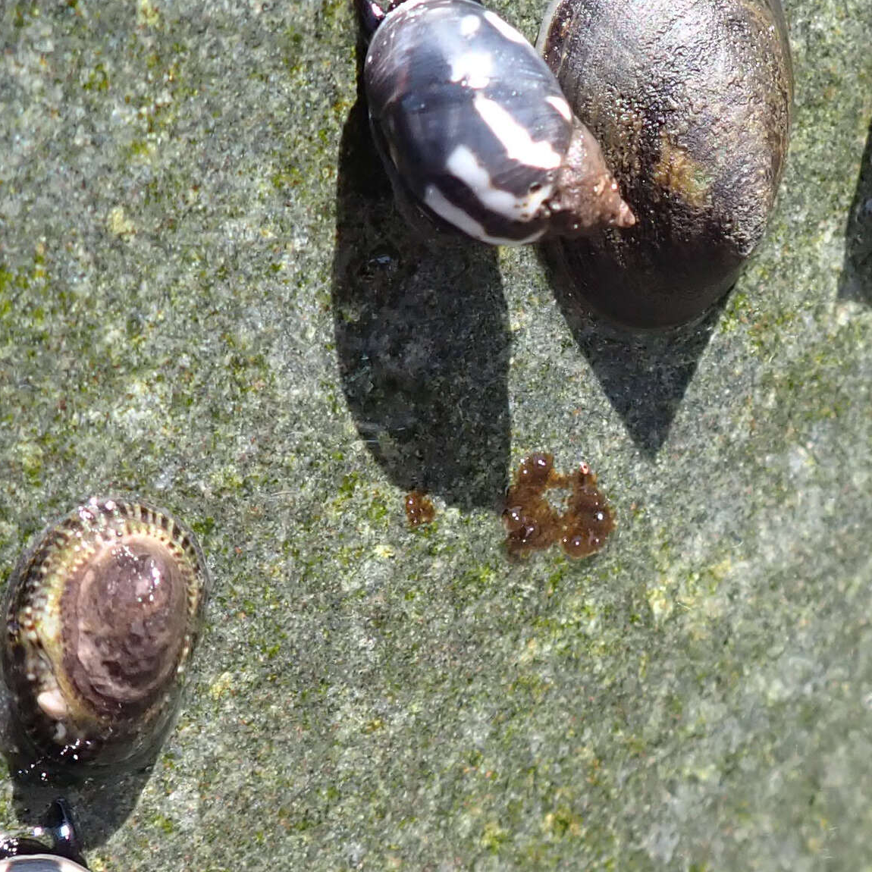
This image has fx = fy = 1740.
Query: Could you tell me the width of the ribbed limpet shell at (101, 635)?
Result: 8 mm
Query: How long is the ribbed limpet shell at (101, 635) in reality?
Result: 12 mm
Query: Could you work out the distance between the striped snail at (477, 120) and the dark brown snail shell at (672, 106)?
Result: 11 mm
